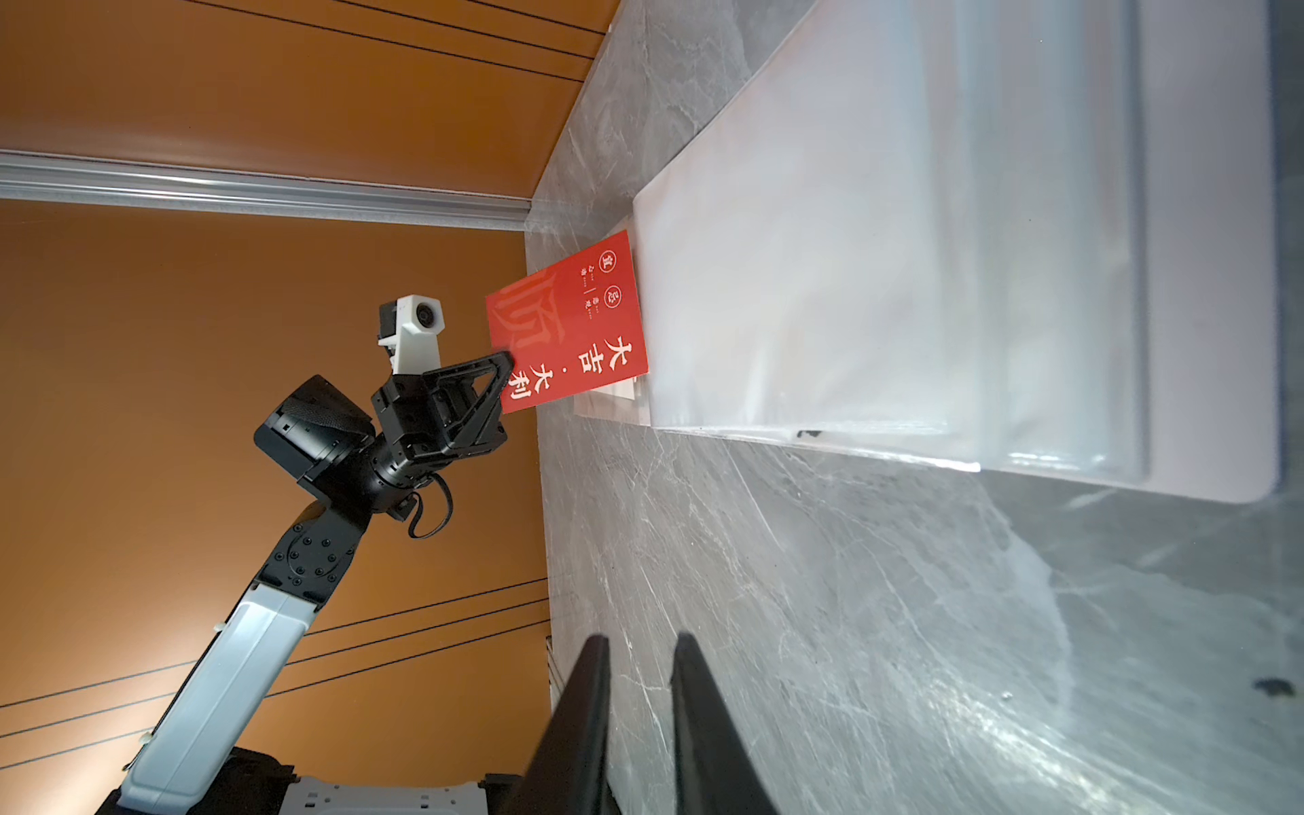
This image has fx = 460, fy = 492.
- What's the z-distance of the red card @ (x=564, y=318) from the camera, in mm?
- Maybe 338 mm.
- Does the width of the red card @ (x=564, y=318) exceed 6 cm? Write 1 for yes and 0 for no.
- 1
